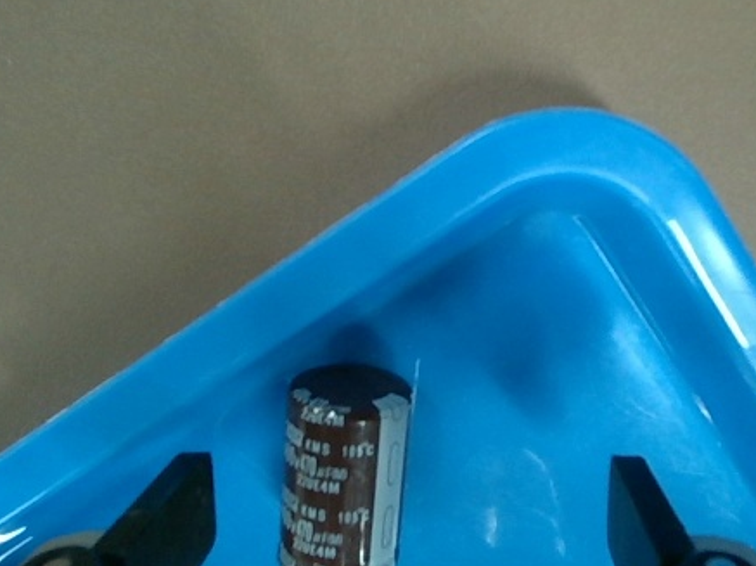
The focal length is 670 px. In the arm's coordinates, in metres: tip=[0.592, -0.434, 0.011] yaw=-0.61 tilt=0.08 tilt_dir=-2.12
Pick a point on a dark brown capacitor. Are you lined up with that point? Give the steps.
Dark brown capacitor: pixel (346, 476)
Going straight down, the gripper lands at: (411, 491)
Offset right in the picture: about -0.012 m
Offset up in the picture: about 0.012 m
Picture right, in the arm's axes = (cos(yaw), sin(yaw)) = (cos(-0.61), sin(-0.61)) = (0.820, -0.573)
Picture up, in the arm's axes = (-sin(yaw), cos(yaw)) = (0.573, 0.820)
Move = offset right * picture right + offset up * picture up = -0.012 * (0.820, -0.573) + 0.012 * (0.573, 0.820) = (-0.003, 0.017) m
Target = tip + move = (0.592, -0.434) + (-0.003, 0.017) = (0.589, -0.417) m
Distance to move = sqrt((-0.003)^2 + 0.017^2) = 0.017 m
Lined up (within 0.02 m)? 0.017 < 0.02, so yes
